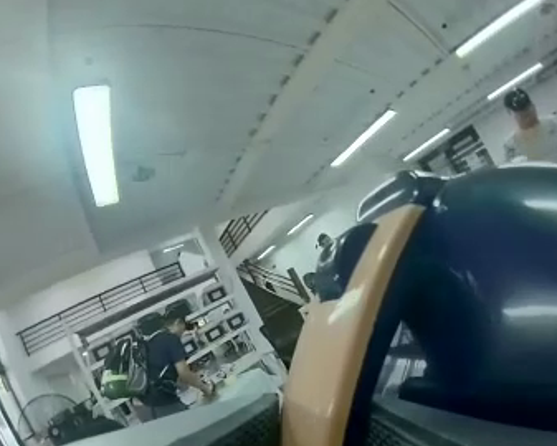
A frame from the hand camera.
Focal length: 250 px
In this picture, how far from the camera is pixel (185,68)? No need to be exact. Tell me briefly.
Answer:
Somewhere near 1.7 meters.
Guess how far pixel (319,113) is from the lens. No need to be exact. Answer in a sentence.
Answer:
I'd say 3.0 meters.
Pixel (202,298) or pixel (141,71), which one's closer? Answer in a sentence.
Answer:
Pixel (141,71) is in front.
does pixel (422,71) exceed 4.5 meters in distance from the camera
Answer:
No.
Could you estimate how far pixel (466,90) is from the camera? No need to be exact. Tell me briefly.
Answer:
Close to 3.9 meters.
